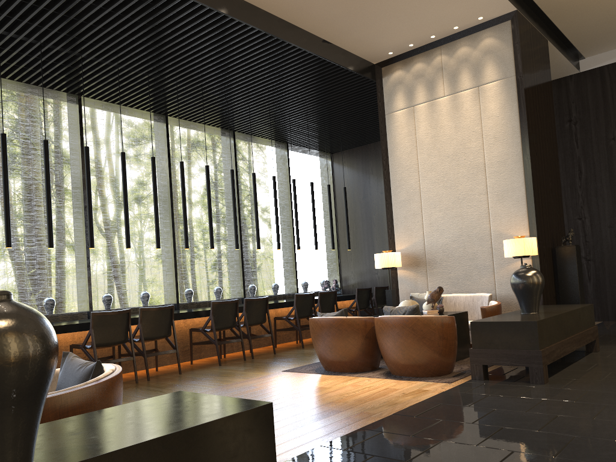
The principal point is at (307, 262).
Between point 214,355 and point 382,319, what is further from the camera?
point 214,355

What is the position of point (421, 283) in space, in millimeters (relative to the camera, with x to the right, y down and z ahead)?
(1619, 291, 7565)

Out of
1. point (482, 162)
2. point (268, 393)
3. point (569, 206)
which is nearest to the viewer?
point (268, 393)

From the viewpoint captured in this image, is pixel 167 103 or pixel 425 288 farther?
pixel 167 103

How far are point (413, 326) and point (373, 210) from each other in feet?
22.9

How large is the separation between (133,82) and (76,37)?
1.30 m

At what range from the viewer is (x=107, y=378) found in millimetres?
2519

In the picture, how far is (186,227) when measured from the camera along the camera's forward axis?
7599mm

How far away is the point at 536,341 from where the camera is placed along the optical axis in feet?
14.4

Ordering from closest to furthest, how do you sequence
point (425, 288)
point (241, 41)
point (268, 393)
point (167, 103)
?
point (268, 393) → point (241, 41) → point (425, 288) → point (167, 103)

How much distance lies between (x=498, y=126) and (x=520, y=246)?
1.67 m

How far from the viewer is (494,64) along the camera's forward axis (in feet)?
22.5

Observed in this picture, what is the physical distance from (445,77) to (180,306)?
17.8 ft

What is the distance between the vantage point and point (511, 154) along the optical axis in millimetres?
6726

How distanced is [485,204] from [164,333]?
4374 mm

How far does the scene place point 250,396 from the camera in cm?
471

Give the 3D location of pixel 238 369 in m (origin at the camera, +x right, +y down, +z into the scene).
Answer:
(-0.83, 1.28, 6.34)

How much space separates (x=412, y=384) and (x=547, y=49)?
5.52 meters

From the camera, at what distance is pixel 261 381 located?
215 inches

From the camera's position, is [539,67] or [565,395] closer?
[565,395]

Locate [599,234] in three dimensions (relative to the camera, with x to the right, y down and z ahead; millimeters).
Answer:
(4811, -466, 8790)

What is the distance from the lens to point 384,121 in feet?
26.0

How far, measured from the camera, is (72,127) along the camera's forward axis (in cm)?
773
